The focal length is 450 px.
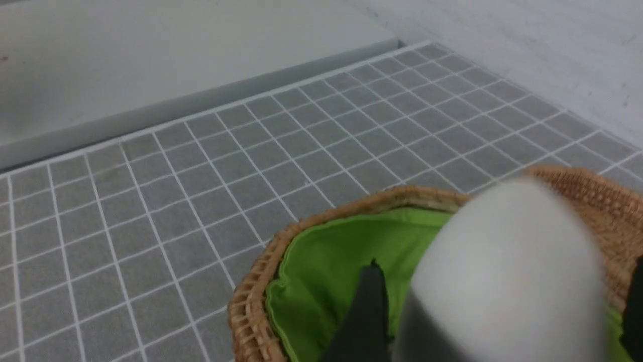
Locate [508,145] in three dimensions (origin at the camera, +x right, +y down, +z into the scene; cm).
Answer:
(20.0, -5.0, 51.8)

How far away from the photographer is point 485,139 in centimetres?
52.9

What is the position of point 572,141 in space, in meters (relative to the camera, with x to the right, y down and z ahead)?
(0.273, -0.054, 0.517)

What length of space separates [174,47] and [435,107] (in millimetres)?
429

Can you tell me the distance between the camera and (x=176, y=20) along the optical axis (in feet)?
2.690

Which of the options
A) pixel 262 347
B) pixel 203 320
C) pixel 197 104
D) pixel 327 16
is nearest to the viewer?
pixel 262 347

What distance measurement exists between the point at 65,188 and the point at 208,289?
23.6 centimetres

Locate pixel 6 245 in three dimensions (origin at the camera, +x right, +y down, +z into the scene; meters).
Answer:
(-0.311, 0.054, 0.438)

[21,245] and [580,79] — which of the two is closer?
[21,245]

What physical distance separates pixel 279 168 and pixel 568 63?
0.360m

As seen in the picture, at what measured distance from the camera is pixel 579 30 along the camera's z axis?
51.3cm

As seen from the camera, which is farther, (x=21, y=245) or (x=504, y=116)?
(x=504, y=116)

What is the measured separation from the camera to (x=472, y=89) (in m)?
0.616

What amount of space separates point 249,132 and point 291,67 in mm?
157

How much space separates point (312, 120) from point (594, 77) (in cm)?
32.9

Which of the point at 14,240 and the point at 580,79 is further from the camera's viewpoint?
the point at 580,79

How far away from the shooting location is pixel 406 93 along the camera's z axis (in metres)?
0.618

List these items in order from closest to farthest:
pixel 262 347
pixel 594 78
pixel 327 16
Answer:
pixel 262 347 → pixel 594 78 → pixel 327 16

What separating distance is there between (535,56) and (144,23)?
64.4cm

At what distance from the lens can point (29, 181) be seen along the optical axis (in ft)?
1.683

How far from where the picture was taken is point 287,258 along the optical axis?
0.243 m

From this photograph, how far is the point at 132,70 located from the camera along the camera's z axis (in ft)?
2.216

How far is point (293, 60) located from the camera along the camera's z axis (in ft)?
2.236
